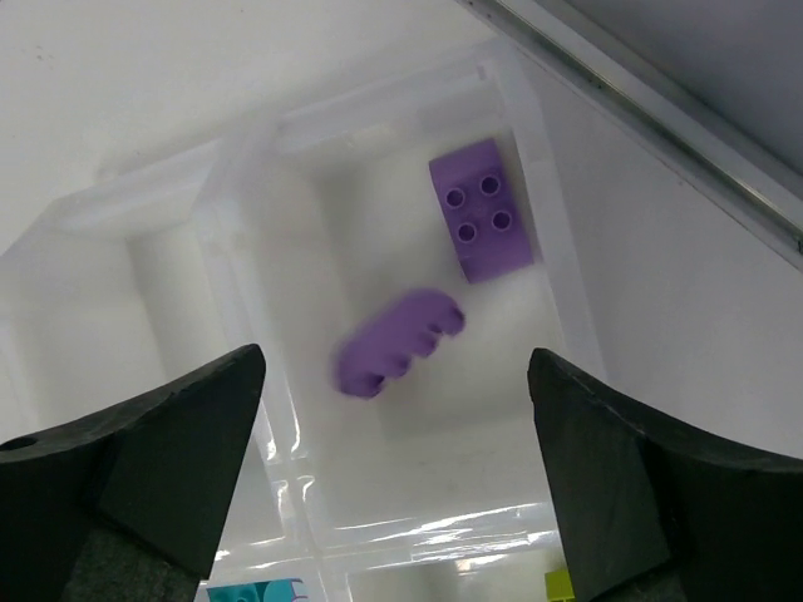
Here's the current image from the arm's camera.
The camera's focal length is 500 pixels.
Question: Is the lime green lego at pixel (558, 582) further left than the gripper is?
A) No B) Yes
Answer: A) No

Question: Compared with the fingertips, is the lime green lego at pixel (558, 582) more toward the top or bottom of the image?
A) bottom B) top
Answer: A) bottom

